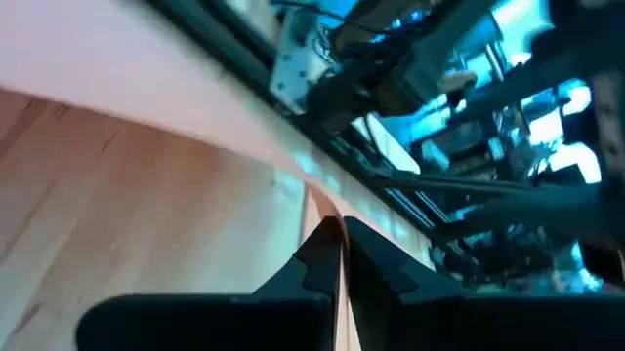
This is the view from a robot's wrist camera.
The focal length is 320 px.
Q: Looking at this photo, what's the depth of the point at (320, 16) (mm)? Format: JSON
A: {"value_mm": 420}
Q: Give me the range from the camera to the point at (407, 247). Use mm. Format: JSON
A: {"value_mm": 520}
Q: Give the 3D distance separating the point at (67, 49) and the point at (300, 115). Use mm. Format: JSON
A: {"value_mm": 220}
